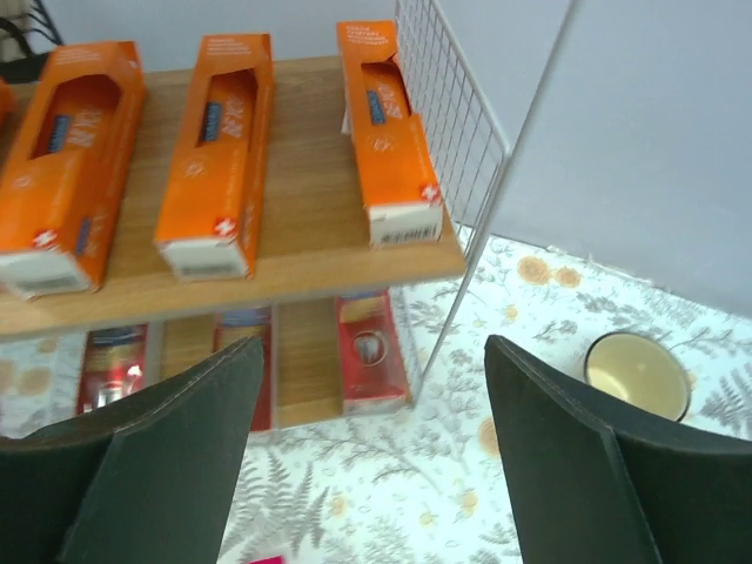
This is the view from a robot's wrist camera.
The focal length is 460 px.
- Swinging the camera left or right: which one points it more away from the orange toothpaste carton at (66, 165)?
- Right
- Suppose the orange toothpaste carton at (66, 165) gets flicked horizontally so it leaves the picture as soon as possible. Does it go left or right?
- Left
